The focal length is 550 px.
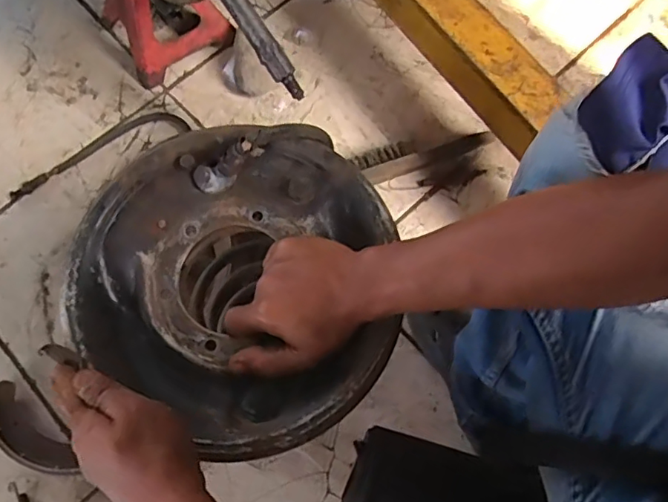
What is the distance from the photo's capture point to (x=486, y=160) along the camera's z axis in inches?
32.42

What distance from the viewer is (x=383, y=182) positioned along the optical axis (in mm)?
801

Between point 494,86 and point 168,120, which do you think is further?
point 168,120

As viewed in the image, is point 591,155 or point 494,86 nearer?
point 591,155

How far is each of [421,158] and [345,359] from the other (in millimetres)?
445

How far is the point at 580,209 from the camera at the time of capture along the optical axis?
0.322m

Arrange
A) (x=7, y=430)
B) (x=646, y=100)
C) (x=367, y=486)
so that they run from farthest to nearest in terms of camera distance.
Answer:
(x=7, y=430), (x=367, y=486), (x=646, y=100)

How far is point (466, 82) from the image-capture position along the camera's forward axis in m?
0.707

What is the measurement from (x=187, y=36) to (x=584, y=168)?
0.671m

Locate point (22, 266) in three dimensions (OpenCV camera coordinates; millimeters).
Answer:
(-439, 21, 776)

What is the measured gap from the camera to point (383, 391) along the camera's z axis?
0.724 metres

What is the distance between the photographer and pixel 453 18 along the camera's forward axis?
27.45 inches

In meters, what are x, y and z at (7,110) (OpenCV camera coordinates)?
(-0.504, -0.217, 0.849)

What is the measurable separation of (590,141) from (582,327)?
130mm

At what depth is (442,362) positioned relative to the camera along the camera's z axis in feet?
2.292

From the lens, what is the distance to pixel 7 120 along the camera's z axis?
0.844 metres

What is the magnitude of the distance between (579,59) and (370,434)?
0.678 metres

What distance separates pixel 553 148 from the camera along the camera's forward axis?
392mm

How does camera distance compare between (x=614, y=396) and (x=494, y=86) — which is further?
(x=494, y=86)

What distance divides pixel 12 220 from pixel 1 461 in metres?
0.327

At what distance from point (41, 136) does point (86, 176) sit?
10.2 cm

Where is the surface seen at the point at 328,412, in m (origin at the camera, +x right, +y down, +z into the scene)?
(-0.004, 0.120, 0.409)

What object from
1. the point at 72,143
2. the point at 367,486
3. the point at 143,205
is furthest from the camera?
the point at 72,143
